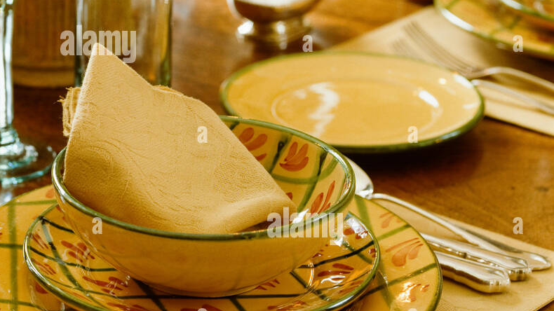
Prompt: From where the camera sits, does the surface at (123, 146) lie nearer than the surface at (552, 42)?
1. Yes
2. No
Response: 1.

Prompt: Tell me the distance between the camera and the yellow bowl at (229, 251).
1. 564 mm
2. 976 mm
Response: 2.

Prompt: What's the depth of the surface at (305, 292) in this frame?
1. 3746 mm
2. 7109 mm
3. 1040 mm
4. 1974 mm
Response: 3.

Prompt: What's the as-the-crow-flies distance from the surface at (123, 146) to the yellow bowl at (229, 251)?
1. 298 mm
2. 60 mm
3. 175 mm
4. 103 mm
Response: 4.

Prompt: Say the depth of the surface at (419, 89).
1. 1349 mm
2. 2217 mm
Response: 1.

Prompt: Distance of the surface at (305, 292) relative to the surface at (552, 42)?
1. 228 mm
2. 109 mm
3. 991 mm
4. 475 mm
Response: 4.

